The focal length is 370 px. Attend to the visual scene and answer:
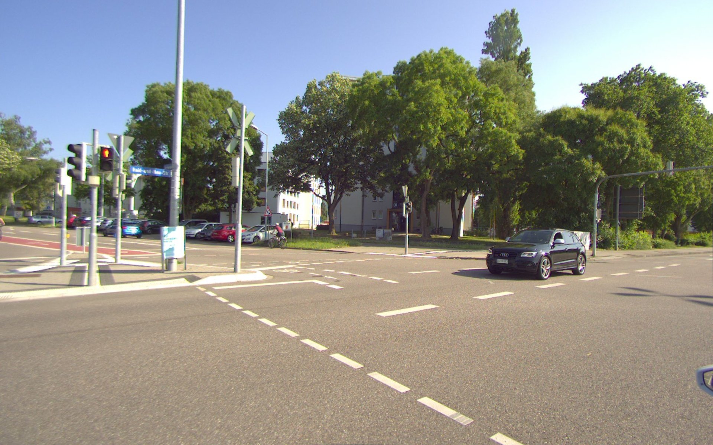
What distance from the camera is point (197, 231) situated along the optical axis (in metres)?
33.7

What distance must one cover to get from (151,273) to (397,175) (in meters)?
31.5

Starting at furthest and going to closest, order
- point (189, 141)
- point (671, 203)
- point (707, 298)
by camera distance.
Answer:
point (189, 141) > point (671, 203) > point (707, 298)

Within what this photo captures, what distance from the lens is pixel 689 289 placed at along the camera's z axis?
9.99 m

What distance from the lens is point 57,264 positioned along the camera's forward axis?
11.8 meters

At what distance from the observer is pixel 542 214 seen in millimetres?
30414

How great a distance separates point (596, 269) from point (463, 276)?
7300mm

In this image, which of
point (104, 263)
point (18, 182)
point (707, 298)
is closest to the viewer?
point (707, 298)

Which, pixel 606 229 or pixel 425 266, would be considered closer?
pixel 425 266

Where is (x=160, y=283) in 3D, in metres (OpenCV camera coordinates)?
(-4.70, 1.32, 8.65)

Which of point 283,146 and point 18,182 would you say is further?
point 18,182

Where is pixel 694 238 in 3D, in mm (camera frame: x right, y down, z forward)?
(50367, 1961, 54930)

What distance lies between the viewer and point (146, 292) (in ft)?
25.2

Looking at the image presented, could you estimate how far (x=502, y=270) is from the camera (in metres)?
13.3

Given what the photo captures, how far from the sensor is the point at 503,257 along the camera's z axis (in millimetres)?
12166

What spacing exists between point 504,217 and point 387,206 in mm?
16718

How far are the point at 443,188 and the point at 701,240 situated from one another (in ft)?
155

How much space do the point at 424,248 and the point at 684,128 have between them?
78.9 feet

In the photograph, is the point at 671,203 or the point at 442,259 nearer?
the point at 442,259

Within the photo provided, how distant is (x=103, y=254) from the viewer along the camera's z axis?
49.1 feet

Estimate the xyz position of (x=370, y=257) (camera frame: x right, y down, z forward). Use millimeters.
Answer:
(517, 1499, 17426)

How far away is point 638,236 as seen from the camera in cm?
3744

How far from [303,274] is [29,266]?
873 cm
